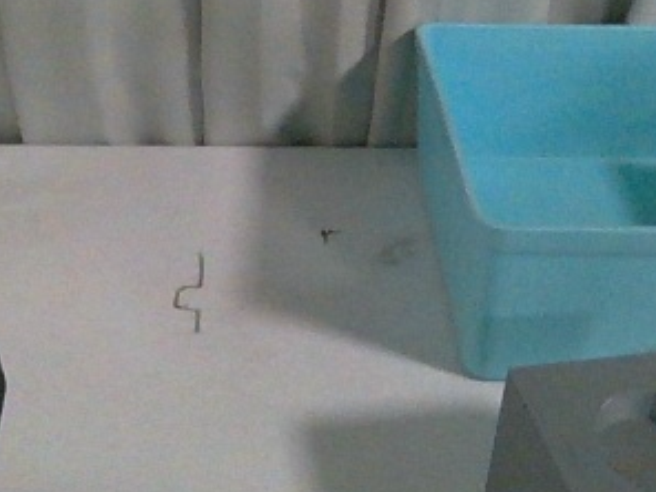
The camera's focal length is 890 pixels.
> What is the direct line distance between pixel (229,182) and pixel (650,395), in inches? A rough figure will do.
Straight line: 13 inches.
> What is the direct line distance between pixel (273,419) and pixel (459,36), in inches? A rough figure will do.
Straight line: 11 inches.
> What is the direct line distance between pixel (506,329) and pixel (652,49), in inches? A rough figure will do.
Straight line: 11 inches.
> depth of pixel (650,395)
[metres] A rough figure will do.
About 0.36 metres from the camera.
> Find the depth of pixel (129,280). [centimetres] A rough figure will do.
I'd say 53 centimetres.
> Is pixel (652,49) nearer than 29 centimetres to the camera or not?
No.
